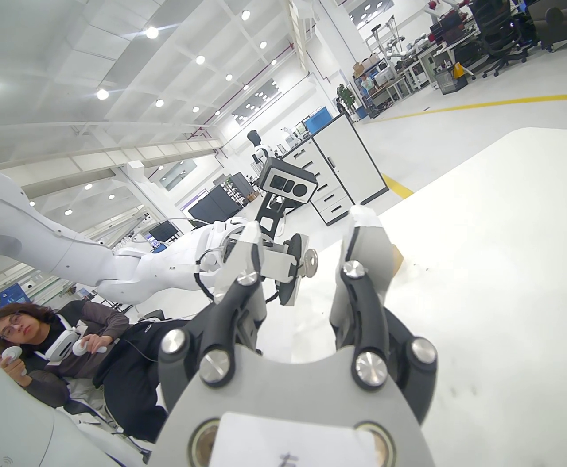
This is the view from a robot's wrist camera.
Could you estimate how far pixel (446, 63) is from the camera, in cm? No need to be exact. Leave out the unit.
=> 314
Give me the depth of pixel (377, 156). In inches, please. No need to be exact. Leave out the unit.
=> 122
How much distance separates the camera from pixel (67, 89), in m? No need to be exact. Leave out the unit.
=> 2.74
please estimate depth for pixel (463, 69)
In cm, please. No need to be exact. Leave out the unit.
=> 293
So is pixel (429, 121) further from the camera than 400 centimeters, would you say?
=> no
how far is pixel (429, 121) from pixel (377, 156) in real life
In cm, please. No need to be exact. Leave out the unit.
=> 82
